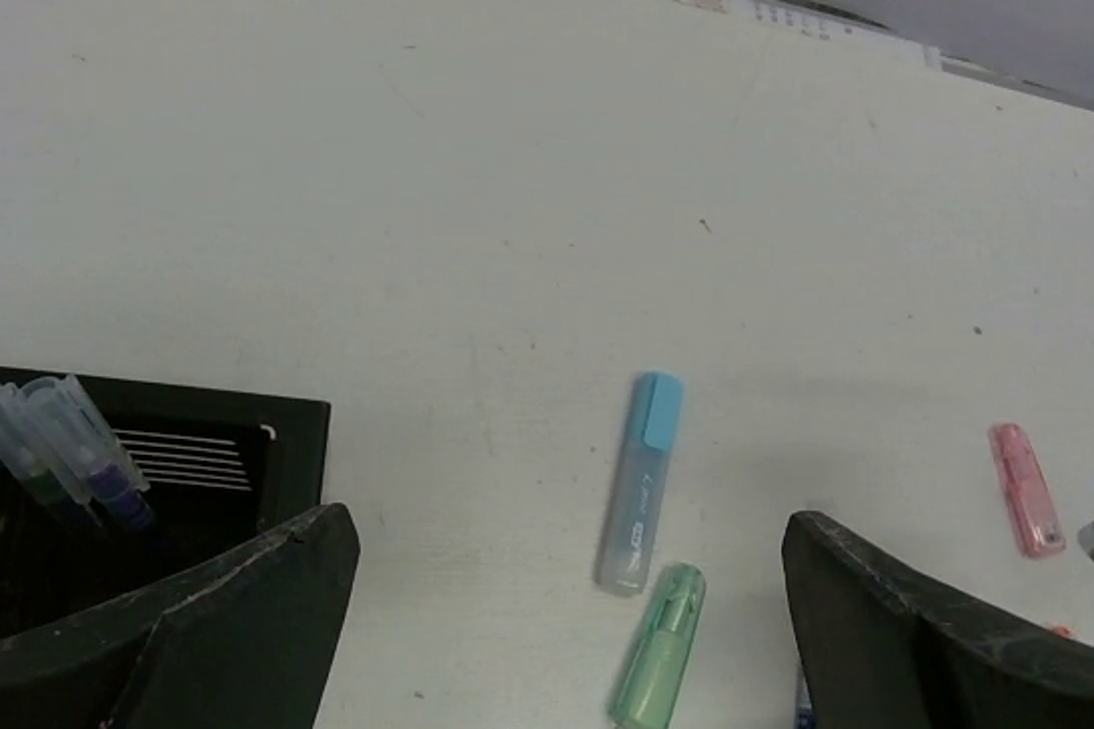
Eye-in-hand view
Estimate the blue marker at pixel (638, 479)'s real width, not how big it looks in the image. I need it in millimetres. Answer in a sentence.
A gripper closing on the blue marker at pixel (638, 479) needs an opening of about 26 millimetres.
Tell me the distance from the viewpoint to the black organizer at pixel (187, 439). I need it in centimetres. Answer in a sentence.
Relative to the camera, the black organizer at pixel (187, 439) sits at a depth of 23.9 centimetres.
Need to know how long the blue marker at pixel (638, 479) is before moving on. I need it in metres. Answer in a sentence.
The length of the blue marker at pixel (638, 479) is about 0.117 metres.
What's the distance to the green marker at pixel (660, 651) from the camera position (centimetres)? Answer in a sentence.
Along the camera's viewing axis, the green marker at pixel (660, 651) is 37.8 centimetres out.
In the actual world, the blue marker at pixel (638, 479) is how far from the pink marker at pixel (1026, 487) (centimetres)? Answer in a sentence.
The actual distance between the blue marker at pixel (638, 479) and the pink marker at pixel (1026, 487) is close to 26.2 centimetres.
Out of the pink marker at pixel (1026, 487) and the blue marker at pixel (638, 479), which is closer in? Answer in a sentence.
The nearer to the camera, of the pink marker at pixel (1026, 487) and the blue marker at pixel (638, 479), is the blue marker.
